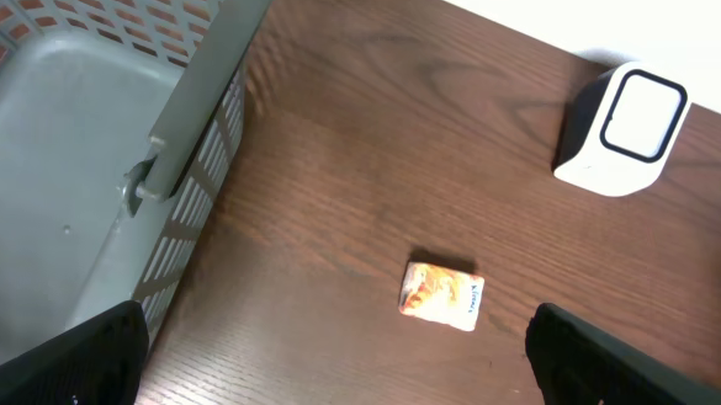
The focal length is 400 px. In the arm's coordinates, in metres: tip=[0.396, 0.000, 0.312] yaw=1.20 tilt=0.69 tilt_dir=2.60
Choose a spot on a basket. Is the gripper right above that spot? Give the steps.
Basket: at (91, 72)
Spot straight below the gripper: (287, 286)
Offset right in the picture: about -0.208 m
Offset up in the picture: about 0.211 m
Picture right, in the arm's axes = (cos(yaw), sin(yaw)) = (cos(1.20), sin(1.20)) = (0.362, 0.932)
Picture up, in the arm's axes = (-sin(yaw), cos(yaw)) = (-0.932, 0.362)
Move = offset right * picture right + offset up * picture up = -0.208 * (0.362, 0.932) + 0.211 * (-0.932, 0.362) = (-0.272, -0.117) m
New position = tip + move = (0.396, 0.000) + (-0.272, -0.117) = (0.124, -0.117) m
Length of the move = sqrt((-0.272)^2 + (-0.117)^2) = 0.296 m
Lined up (within 0.02 m)? 0.296 >= 0.02, so no
